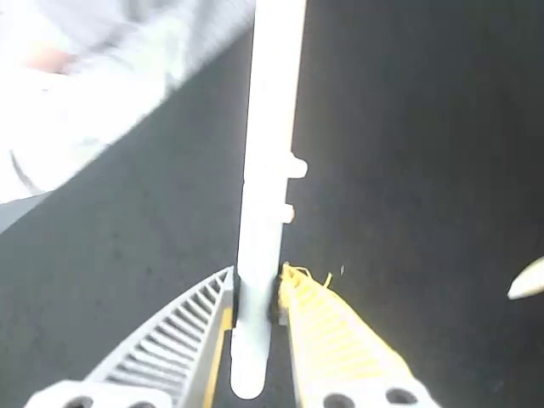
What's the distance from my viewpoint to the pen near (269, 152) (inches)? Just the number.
4.7
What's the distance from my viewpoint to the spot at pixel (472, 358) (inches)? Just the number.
9.3
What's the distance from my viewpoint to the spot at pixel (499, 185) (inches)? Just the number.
9.8
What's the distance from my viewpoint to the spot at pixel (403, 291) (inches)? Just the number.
10.1
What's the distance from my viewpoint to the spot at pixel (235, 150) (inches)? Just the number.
12.8
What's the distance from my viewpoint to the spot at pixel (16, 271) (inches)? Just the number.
15.1
